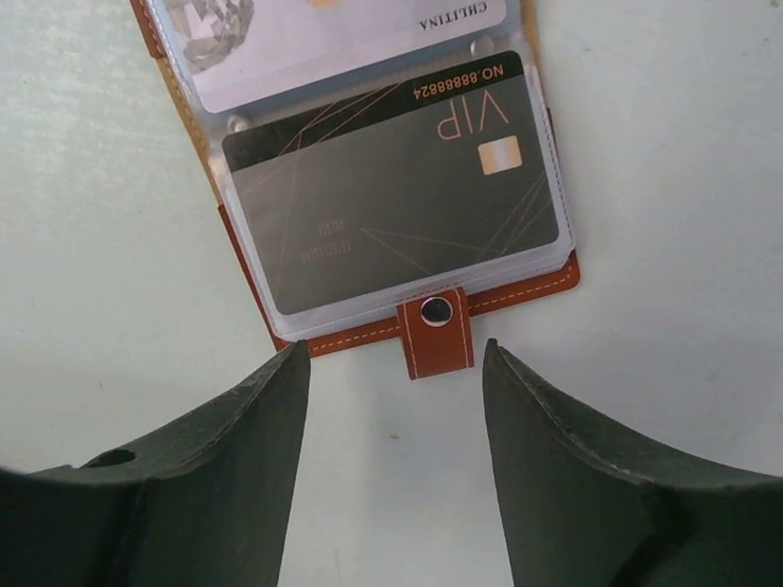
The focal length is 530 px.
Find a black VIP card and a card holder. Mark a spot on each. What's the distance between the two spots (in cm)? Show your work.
Black VIP card: pixel (393, 186), depth ≈ 15.0 cm
Card holder: pixel (552, 278), depth ≈ 17.1 cm
Difference across the image ≈ 5.7 cm
Depth difference = 17.1 − 15.0 = 2.1 cm
Straight-line distance = √(difference across the image² + depth difference²) = √(5.7² + 2.1²) = 6.1 cm
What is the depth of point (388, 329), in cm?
17.5
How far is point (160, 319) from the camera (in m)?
0.178
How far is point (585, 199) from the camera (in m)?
0.168
